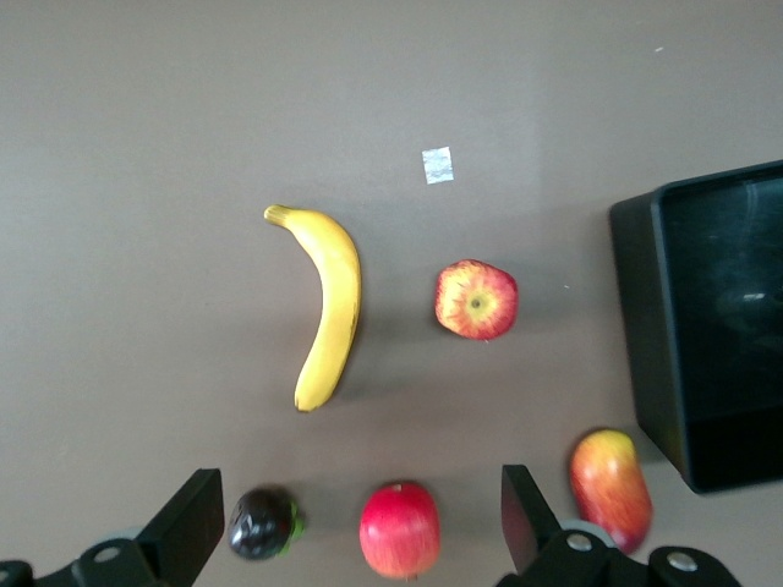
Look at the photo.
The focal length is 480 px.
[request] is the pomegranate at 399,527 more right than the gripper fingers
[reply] Yes
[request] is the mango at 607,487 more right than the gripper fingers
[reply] Yes
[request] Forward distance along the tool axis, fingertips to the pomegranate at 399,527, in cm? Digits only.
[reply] 23.2
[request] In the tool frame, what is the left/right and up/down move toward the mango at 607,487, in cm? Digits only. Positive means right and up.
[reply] (19.8, -12.7)
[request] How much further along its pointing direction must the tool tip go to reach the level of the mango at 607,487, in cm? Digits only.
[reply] 24.3
